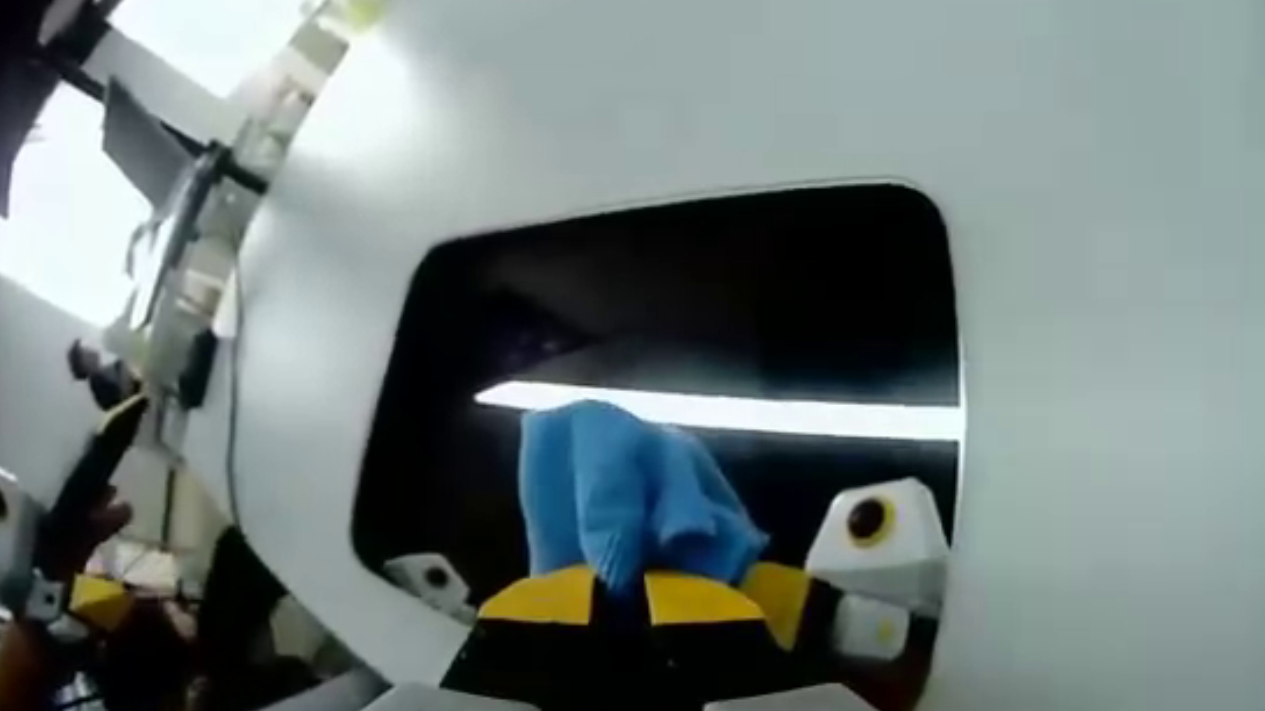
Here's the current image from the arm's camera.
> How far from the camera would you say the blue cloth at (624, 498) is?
4.2 inches
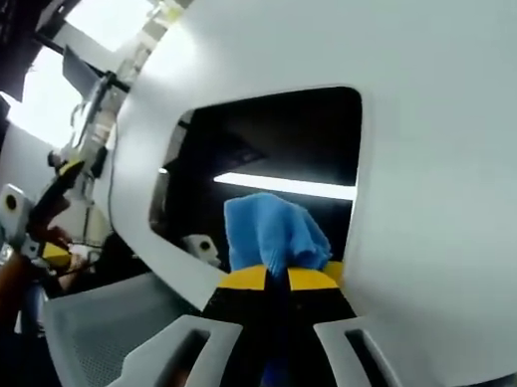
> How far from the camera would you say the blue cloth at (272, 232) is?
4.3 inches
